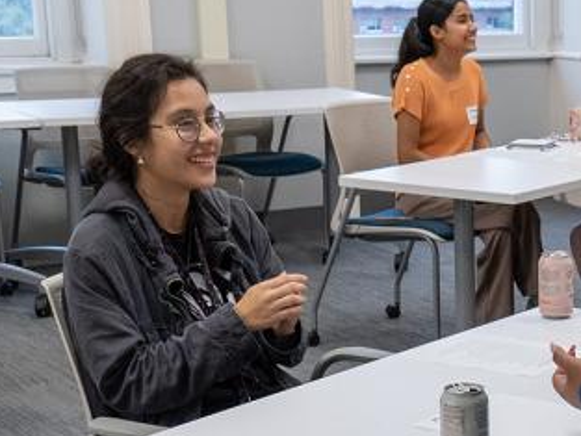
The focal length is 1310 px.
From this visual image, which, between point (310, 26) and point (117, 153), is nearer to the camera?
point (117, 153)

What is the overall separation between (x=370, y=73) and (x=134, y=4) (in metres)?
1.39

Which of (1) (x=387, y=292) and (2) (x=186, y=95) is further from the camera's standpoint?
(1) (x=387, y=292)

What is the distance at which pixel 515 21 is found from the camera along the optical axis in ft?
25.3

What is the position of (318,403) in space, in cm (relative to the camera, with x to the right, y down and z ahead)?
(4, 28, 196)

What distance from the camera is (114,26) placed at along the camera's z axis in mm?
6324

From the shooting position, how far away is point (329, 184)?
5947 mm

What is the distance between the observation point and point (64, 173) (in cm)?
587

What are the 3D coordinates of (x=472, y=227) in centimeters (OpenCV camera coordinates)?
(55, 3, 394)

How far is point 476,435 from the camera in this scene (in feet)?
5.25

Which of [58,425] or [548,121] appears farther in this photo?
[548,121]

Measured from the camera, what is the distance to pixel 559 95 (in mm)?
7595

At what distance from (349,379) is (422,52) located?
295 cm

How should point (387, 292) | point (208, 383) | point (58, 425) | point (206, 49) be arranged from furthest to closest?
point (206, 49), point (387, 292), point (58, 425), point (208, 383)

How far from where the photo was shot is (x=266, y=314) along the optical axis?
208 cm

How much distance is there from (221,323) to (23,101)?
13.6 ft

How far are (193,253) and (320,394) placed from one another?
48 centimetres

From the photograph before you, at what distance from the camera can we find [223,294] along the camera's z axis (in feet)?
7.81

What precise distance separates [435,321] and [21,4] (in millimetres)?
2832

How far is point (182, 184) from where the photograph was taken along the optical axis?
2324 mm

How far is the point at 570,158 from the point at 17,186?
2.81 meters

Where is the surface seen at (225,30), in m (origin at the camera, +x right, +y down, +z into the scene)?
(-0.31, -0.91, 6.55)

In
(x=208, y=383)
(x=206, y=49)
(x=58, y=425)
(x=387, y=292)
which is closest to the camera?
(x=208, y=383)
